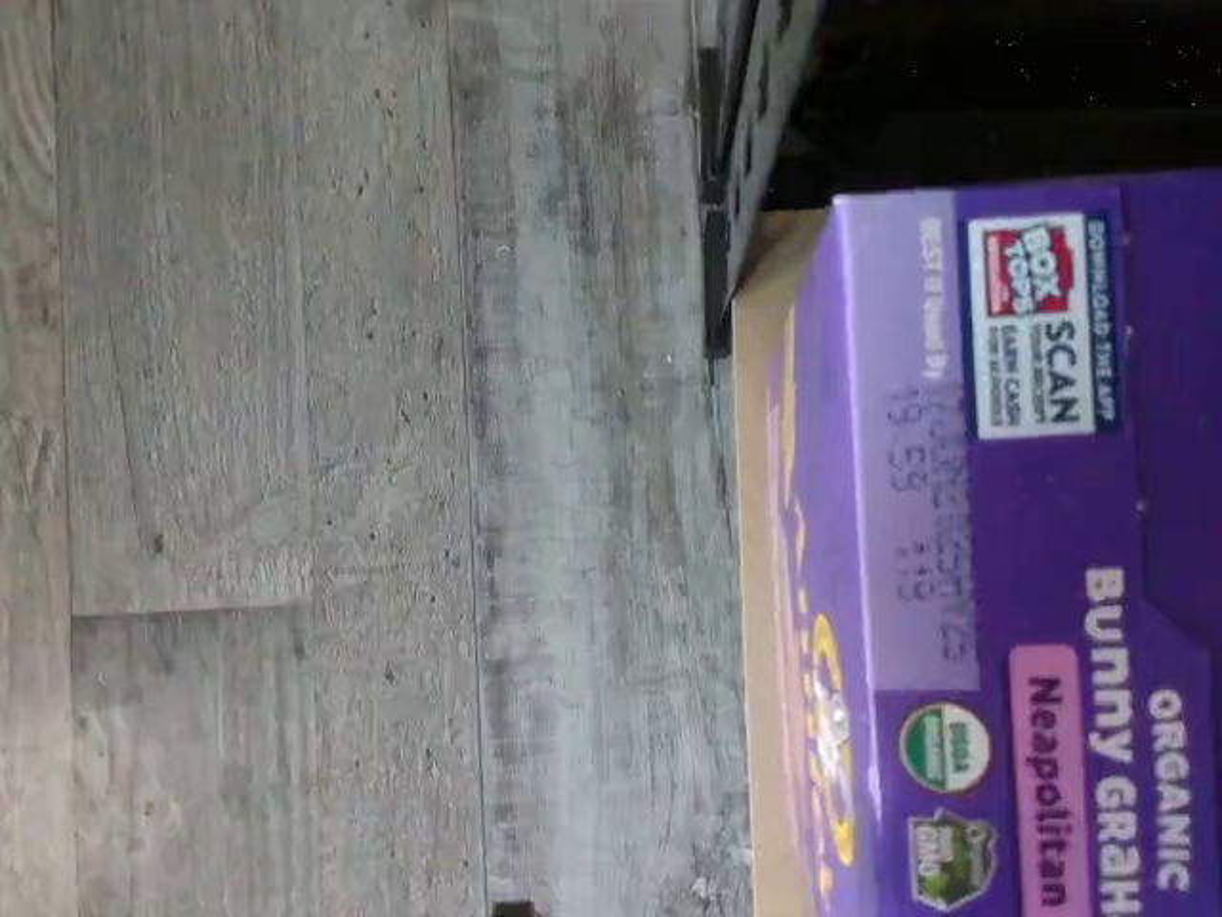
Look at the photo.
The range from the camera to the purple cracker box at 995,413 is one hundred twenty-nine millimetres.
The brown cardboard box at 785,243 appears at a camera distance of three hundred thirty-one millimetres.
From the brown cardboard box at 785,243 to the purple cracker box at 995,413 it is two hundred eleven millimetres.
